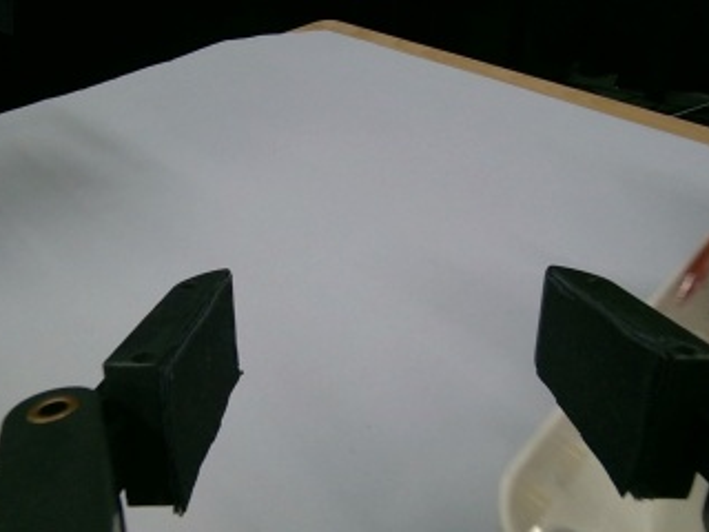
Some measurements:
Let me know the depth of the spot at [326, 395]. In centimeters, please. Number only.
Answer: 22.6
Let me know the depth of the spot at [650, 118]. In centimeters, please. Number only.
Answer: 42.3
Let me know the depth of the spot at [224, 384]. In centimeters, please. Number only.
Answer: 8.6
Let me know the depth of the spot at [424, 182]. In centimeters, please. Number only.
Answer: 34.9
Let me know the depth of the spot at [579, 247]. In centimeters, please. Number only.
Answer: 29.5
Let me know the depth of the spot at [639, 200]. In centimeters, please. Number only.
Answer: 32.7
